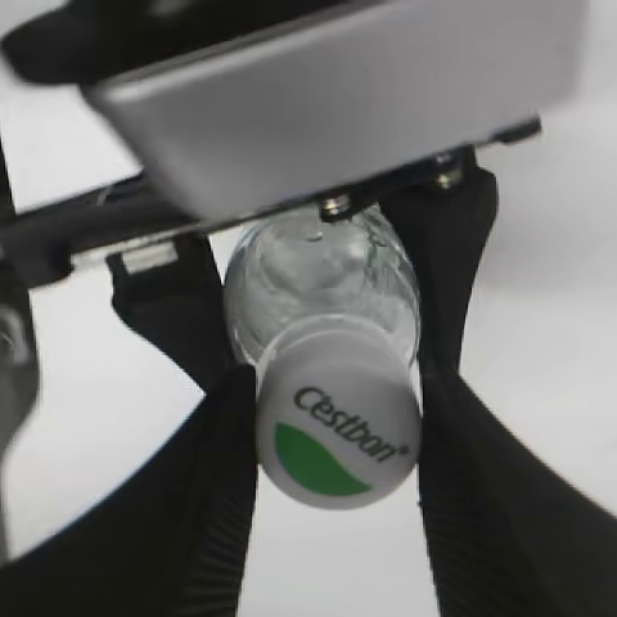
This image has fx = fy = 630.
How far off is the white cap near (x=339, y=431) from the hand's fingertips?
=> Roughly 0.7 cm.
